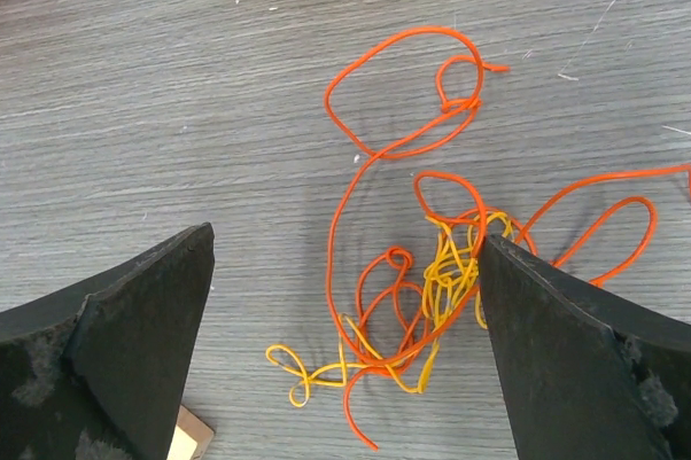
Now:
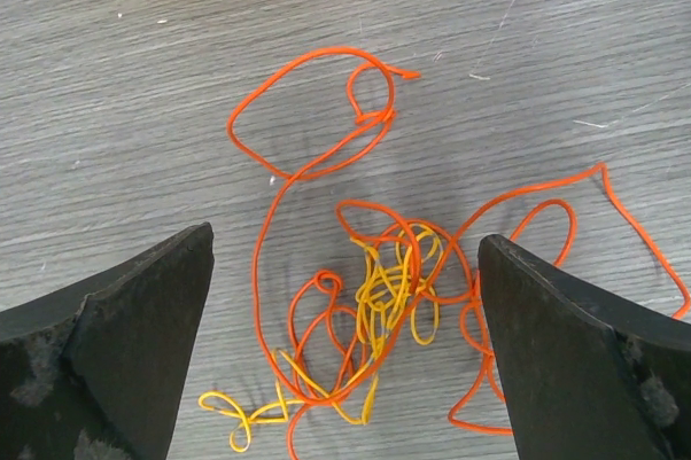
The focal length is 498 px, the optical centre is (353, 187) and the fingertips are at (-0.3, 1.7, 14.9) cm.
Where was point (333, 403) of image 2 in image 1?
[391, 373]
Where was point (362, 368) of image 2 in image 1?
[421, 344]
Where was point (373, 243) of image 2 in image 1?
[448, 224]
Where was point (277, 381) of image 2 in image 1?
[340, 346]
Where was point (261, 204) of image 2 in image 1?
[344, 180]
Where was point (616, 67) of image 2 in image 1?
out of view
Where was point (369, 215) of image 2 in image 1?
[445, 199]
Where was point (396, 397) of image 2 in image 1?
[453, 378]
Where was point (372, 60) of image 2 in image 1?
[462, 52]
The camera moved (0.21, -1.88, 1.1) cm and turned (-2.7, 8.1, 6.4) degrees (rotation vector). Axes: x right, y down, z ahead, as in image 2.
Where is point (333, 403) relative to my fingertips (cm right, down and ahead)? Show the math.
Same point in image 1: (391, 373)
Lens distortion: small
Without the rotation = (391, 373) rotated by (2.7, -8.1, -6.4) degrees = (339, 345)
Disparity in y = 345 - 403 = -58 px
Pixels from centre = 345 - 187 = 158 px
Depth = (focal length × move down - pixels from centre × move ahead) / disparity = (498 × (-1.88) - 158 × 1.1) / (-58) = (-936.24 - 173.8) / (-58) = -1110.04 / (-58) = 19.1 cm
Right of the camera = (x - centre x) × depth / focal length = (333 - 353) × 19.1 / 498 = -0.8 cm
Down from the camera = (y - centre y) × depth / focal length = (403 - 187) × 19.1 / 498 = 8.3 cm
Offset = (right, down, depth) - fingertips = (-0.8, 8.3, 19.1) - (-0.3, 1.7, 14.9) = (-0.5, 6.6, 4.2) cm
Between the fingers? no
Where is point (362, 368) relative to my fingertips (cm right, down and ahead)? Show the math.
Same point in image 1: (421, 344)
Lens distortion: small
Without the rotation = (421, 344) rotated by (2.7, -8.1, -6.4) degrees = (365, 313)
Disparity in y = 313 - 368 = -55 px
Pixels from centre = 313 - 187 = 126 px
Depth = (focal length × move down - pixels from centre × move ahead) / disparity = (498 × (-1.88) - 126 × 1.1) / (-55) = (-936.24 - 138.6) / (-55) = -1074.84 / (-55) = 19.5 cm
Right of the camera = (x - centre x) × depth / focal length = (362 - 353) × 19.5 / 498 = 0.4 cm
Down from the camera = (y - centre y) × depth / focal length = (368 - 187) × 19.5 / 498 = 7.1 cm
Offset = (right, down, depth) - fingertips = (0.4, 7.1, 19.5) - (-0.3, 1.7, 14.9) = (0.7, 5.4, 4.6) cm
Between the fingers? no
